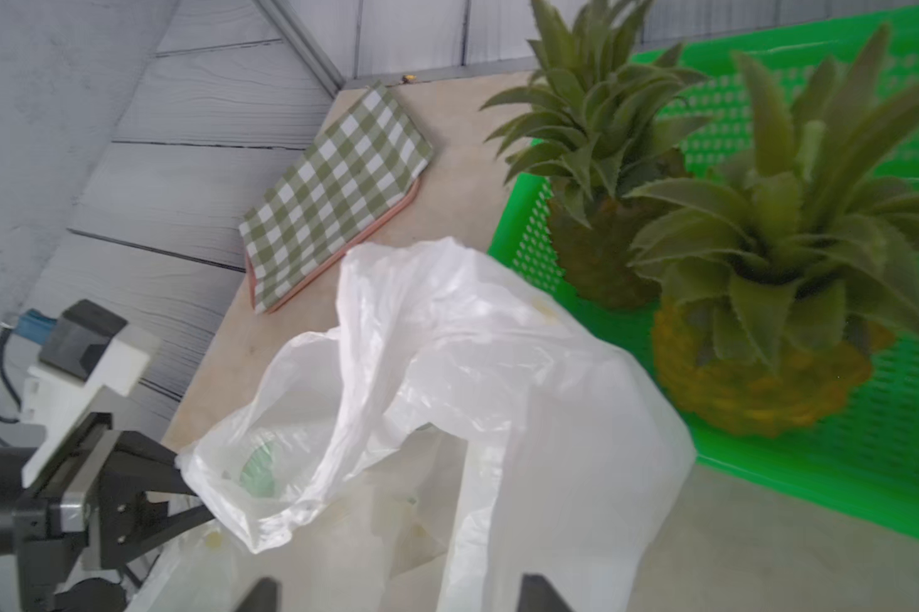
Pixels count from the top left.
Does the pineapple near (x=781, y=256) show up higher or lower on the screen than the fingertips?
Higher
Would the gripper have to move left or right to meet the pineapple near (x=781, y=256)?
Right
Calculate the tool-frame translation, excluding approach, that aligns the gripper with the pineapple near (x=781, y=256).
13.8 centimeters right, 4.6 centimeters up
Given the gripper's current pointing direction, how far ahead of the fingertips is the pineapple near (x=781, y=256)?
9.1 centimeters
